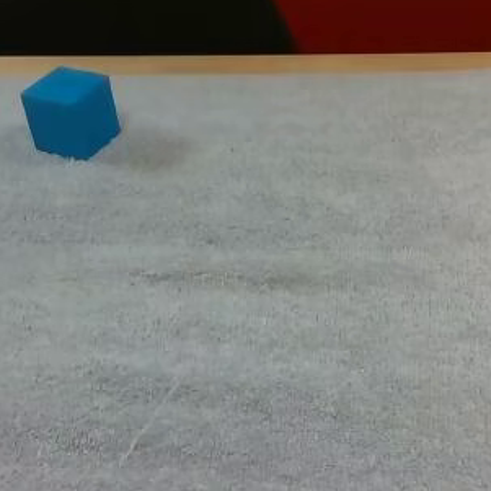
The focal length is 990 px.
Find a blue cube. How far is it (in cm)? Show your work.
Position in the image: (72, 119)
Edge pixels: (59, 67), (83, 158)
Size in pixels = √((83 - 59)² + (158 - 67)²) = 94 px
Physical size ≈ 6.2 cm
Depth = focal length · physical size / size in pixels = 990 · 6.2 / 94 = 65.3 cm
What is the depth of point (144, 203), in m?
0.588
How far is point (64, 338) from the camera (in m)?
0.503
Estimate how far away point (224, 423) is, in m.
0.452
